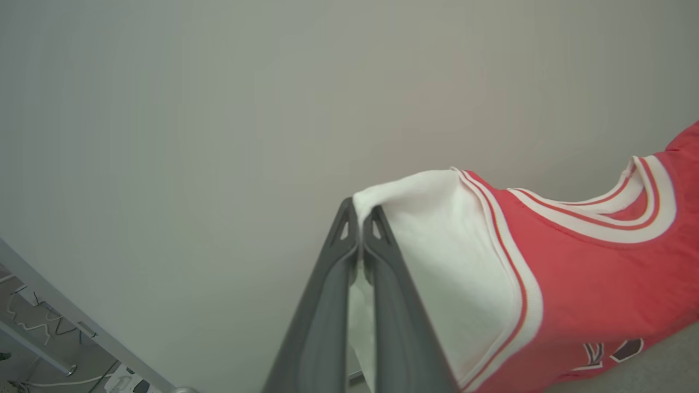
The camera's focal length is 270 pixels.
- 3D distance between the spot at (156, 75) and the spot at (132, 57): 3 centimetres
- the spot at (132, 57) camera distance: 25 centimetres
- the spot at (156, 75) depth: 26 centimetres
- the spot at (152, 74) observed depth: 26 centimetres
